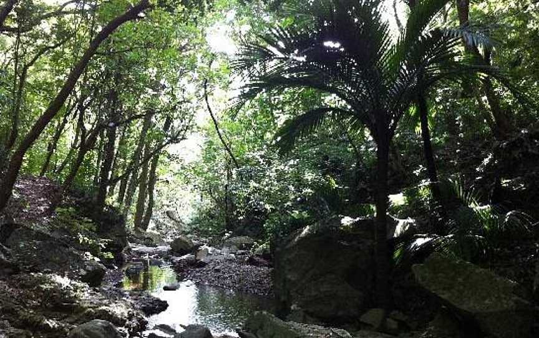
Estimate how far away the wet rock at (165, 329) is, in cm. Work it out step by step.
Endpoints: (155, 325), (177, 333)
Actual size ≈ 37.6 cm
Apparent size = √((177 − 155)² + (333 − 325)²) = 23 px
Focal length ≈ 440 px
Depth = focal length × actual size / apparent size = 440 × 37.6 / 23 = 719.3 cm
